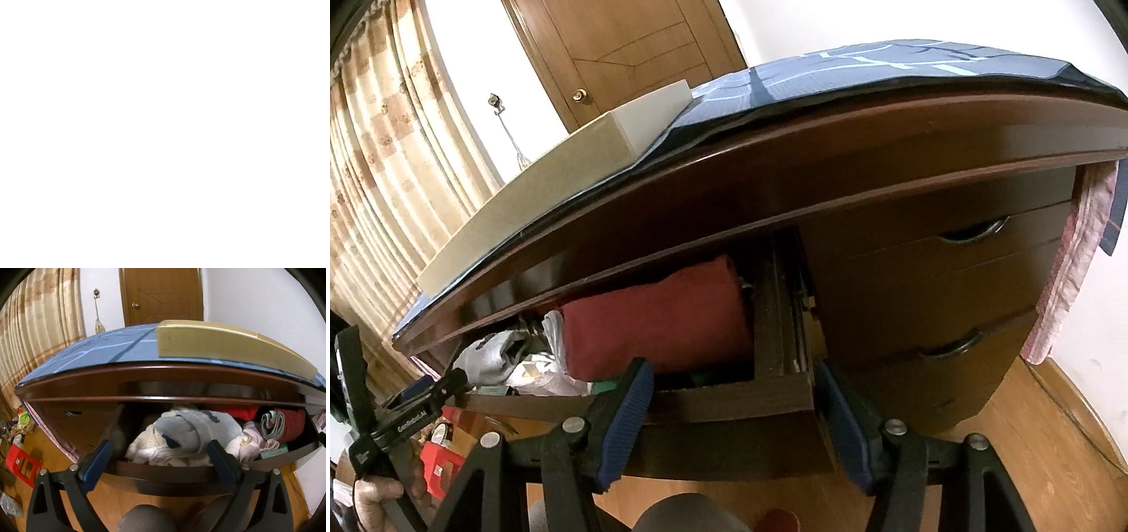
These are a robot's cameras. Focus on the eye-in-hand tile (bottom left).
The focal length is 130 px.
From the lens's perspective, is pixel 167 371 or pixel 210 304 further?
pixel 210 304

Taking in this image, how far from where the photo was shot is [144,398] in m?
0.133

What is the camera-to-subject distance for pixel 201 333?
0.302 feet

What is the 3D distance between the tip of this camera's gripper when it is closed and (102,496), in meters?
0.788

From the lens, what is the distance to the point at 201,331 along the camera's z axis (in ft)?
0.296

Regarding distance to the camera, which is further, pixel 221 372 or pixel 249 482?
pixel 221 372

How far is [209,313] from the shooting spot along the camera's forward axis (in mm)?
1106

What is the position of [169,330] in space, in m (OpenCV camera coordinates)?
(0.009, -0.067, 0.094)

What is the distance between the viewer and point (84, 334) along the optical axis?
101.2cm

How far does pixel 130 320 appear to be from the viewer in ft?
3.538

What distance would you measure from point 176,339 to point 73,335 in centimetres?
132.1

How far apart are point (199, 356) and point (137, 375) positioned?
6.2cm

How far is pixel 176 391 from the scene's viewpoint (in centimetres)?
12.2

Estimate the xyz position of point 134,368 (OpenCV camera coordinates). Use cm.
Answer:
(-2.3, -3.6, 11.1)

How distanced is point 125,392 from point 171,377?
0.053 metres

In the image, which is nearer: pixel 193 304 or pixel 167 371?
pixel 167 371

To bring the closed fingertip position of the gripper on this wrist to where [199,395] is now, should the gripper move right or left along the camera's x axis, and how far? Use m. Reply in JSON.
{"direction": "right", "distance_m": 0.040}

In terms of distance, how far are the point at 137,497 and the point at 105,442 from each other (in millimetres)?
710

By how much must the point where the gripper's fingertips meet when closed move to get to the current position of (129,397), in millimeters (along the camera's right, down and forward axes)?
(-33, -45, 5)

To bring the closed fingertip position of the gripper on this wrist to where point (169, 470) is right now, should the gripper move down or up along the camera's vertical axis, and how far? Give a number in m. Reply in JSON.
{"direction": "down", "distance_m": 0.021}

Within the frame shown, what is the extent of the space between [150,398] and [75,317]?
137.1 cm

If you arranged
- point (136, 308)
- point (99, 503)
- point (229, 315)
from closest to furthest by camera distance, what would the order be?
1. point (99, 503)
2. point (229, 315)
3. point (136, 308)

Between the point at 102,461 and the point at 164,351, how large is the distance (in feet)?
0.359

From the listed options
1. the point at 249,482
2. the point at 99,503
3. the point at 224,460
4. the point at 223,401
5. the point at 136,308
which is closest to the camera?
the point at 249,482

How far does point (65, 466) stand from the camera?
727 mm

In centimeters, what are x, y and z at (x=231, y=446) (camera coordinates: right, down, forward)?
(9.9, 5.4, 14.6)

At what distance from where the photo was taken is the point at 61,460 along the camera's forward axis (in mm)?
769
